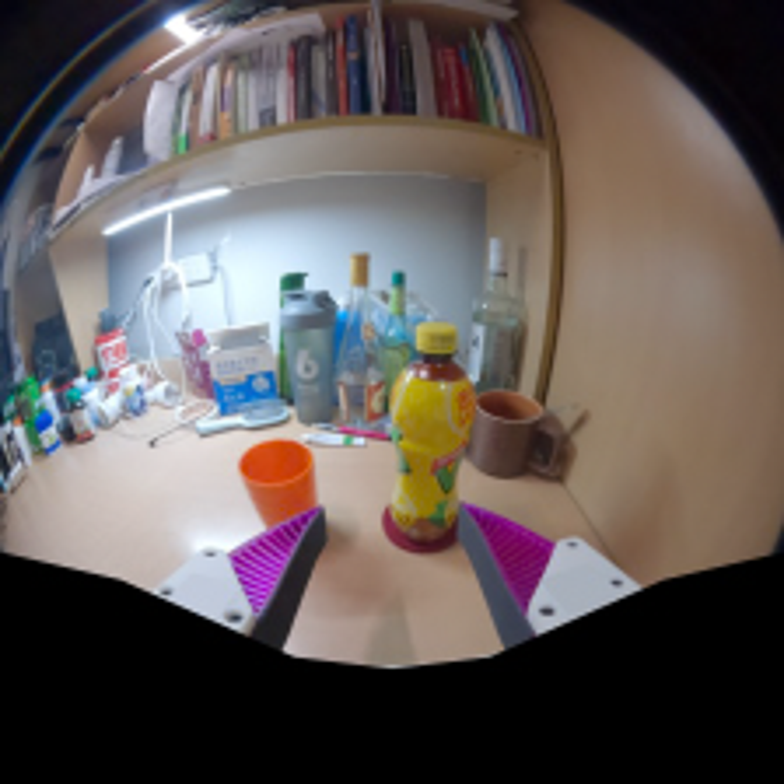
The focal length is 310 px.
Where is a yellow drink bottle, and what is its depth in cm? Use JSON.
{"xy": [432, 407], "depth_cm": 22.5}
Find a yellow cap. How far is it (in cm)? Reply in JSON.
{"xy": [432, 337], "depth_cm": 22.0}
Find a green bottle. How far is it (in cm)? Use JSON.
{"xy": [292, 281], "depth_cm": 50.2}
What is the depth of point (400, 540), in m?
0.292
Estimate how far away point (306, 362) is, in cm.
46.4
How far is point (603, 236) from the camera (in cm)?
25.2
